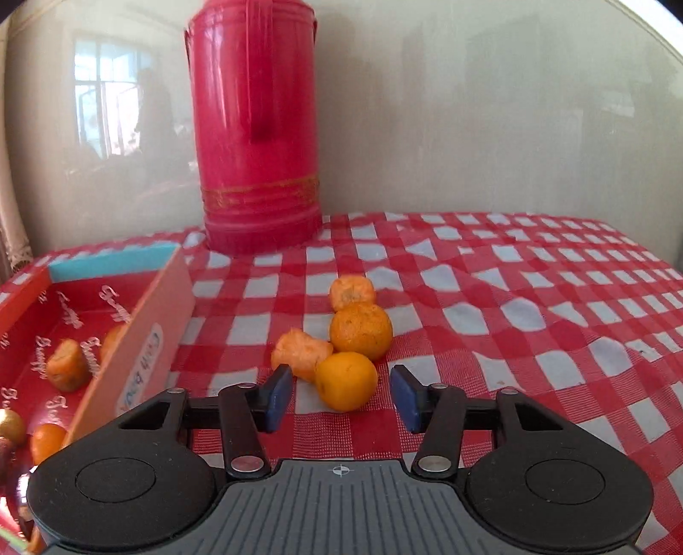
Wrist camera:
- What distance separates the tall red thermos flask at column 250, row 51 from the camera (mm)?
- Approx. 222 millimeters.
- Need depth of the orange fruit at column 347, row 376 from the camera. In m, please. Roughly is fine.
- Approx. 0.15 meters.
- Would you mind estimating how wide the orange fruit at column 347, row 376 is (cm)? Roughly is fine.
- Approx. 3 centimeters.
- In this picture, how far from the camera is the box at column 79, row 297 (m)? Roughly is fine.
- Approx. 0.23 meters.
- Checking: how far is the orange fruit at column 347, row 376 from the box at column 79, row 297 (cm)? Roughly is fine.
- Approx. 27 centimeters.
